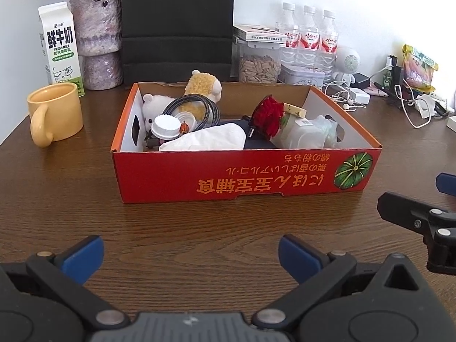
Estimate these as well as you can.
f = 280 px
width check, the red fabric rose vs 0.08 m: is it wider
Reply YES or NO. NO
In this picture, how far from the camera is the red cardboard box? 0.289 m
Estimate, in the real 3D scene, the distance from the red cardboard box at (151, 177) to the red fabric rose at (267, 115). 0.168 m
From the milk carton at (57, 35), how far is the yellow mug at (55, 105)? 0.225 m
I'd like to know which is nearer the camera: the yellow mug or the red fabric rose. The red fabric rose
